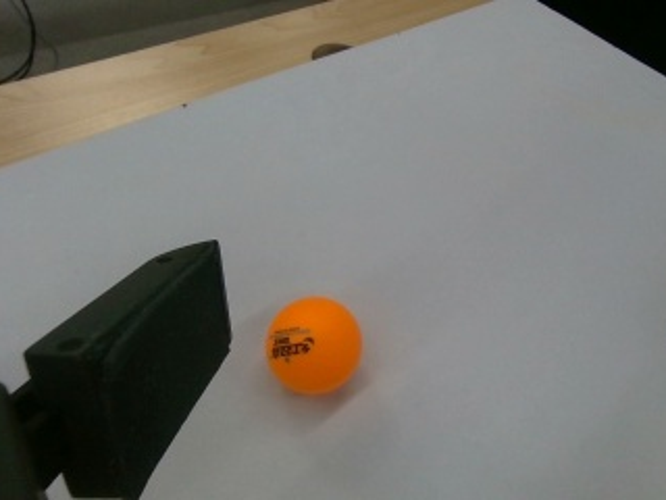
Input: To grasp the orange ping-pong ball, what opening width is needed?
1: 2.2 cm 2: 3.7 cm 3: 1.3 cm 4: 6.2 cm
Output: 2: 3.7 cm
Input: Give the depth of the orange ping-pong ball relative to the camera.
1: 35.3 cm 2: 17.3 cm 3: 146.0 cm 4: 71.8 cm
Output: 2: 17.3 cm
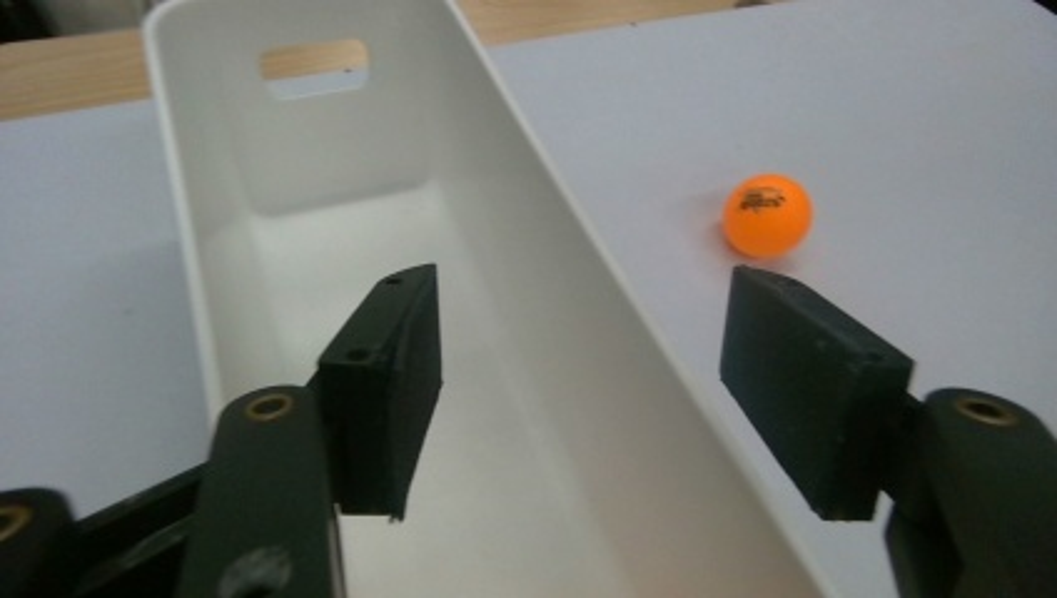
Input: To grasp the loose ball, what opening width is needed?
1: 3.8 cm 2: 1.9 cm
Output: 1: 3.8 cm
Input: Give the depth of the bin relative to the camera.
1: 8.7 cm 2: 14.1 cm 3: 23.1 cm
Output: 3: 23.1 cm
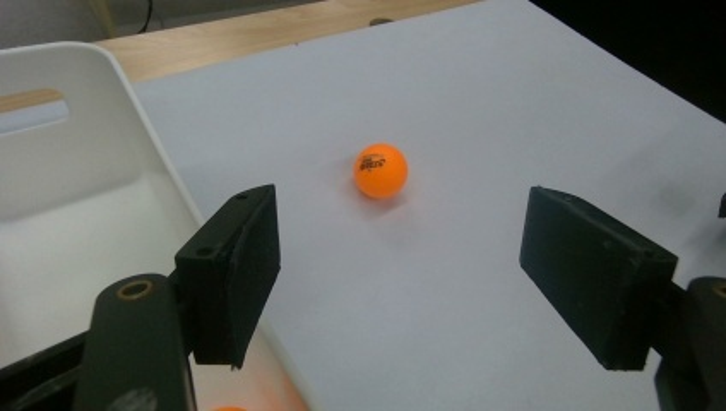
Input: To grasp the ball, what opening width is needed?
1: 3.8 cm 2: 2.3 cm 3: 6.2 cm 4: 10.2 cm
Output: 1: 3.8 cm
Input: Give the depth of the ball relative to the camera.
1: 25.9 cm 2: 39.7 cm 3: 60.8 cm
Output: 1: 25.9 cm
